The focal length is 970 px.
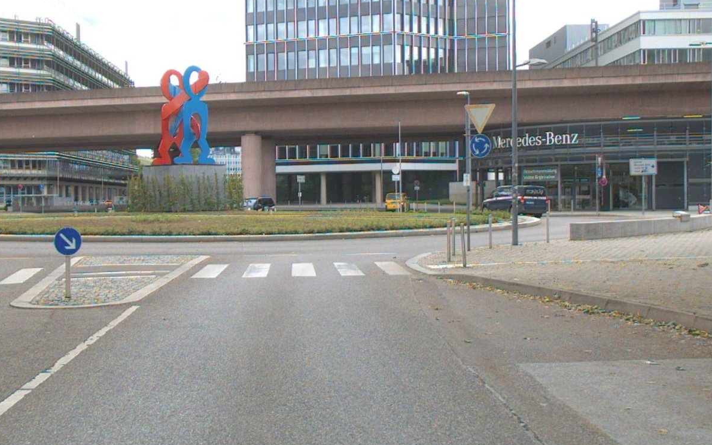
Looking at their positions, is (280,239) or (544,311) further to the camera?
(280,239)

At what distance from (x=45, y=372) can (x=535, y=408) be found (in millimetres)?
4208

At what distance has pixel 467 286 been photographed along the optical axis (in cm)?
1701

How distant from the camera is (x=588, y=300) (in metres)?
13.8

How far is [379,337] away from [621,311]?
3671mm

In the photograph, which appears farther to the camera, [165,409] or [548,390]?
[548,390]

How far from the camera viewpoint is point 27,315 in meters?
12.8

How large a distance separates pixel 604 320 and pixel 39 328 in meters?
6.88

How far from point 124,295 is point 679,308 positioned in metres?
7.96

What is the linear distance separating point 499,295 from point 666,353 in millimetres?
5770

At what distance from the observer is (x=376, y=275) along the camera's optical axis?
1941 cm

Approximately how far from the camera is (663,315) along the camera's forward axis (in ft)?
39.4

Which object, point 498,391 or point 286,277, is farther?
point 286,277

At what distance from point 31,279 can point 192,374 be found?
11.4 meters

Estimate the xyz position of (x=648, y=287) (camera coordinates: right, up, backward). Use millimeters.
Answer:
(4196, -893, -14260)

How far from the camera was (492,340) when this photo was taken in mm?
10822

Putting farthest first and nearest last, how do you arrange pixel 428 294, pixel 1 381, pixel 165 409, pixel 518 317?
pixel 428 294 → pixel 518 317 → pixel 1 381 → pixel 165 409

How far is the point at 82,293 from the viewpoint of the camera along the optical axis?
49.8 ft

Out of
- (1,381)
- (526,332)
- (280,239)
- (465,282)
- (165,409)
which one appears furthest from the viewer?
(280,239)

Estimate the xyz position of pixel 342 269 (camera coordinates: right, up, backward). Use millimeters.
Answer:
(-304, -980, -21214)

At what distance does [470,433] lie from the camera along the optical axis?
6.56m

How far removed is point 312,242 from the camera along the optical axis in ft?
108

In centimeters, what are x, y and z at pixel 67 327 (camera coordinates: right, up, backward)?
(-347, -121, -1145)
